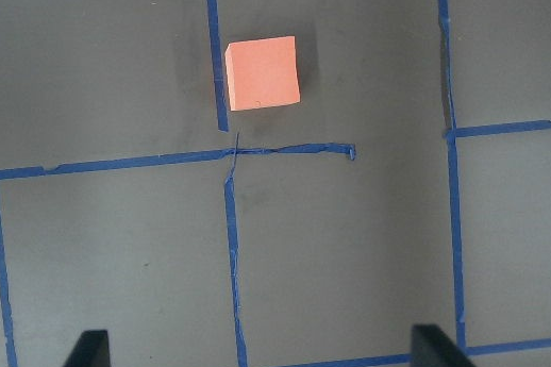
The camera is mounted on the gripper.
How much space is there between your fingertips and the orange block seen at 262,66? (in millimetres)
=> It measures 329 mm.
